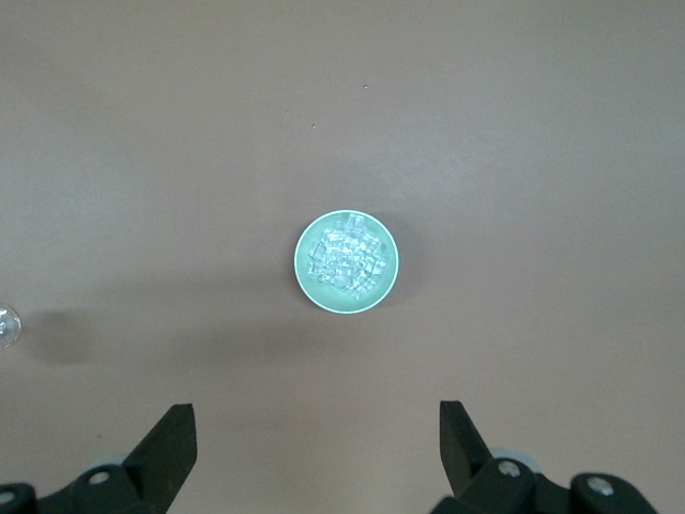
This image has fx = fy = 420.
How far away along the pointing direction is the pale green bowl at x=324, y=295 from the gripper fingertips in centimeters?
40.1cm
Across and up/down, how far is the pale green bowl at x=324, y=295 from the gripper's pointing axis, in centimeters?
left by 1.3cm; down by 3.6cm
